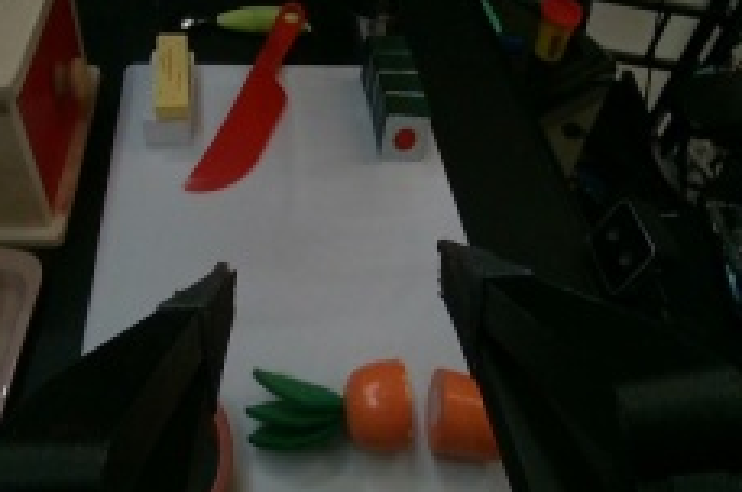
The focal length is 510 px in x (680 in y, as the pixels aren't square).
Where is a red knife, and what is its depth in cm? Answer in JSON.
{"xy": [241, 137], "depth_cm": 42.2}
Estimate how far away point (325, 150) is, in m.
0.432
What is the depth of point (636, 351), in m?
0.081
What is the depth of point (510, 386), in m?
0.117
